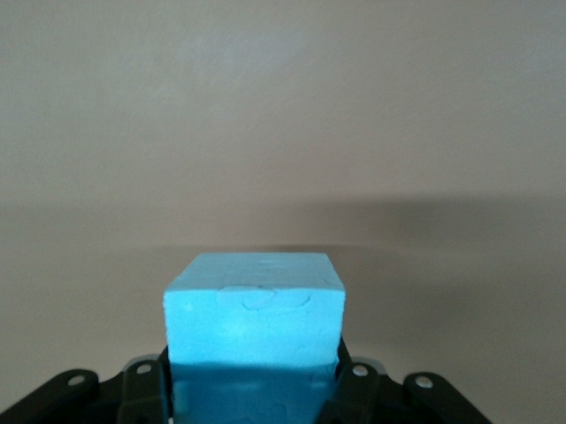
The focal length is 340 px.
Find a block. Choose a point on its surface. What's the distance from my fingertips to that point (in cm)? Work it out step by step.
Where the fingertips would meet: at (262, 337), depth ≈ 16.4 cm
Block: at (254, 318), depth ≈ 11.9 cm
Forward = object depth - fingertip depth = 11.9 - 16.4 = -4.5 cm
Right of the fingertips ≈ 0.0 cm
Down from the fingertips ≈ -2.3 cm
Distance = √(forward² + right² + down²) = √((-4.5)² + 0.0² + (-2.3)²) = 5.1 cm
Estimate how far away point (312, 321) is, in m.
0.120
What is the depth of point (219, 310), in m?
0.118
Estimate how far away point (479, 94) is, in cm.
20.2
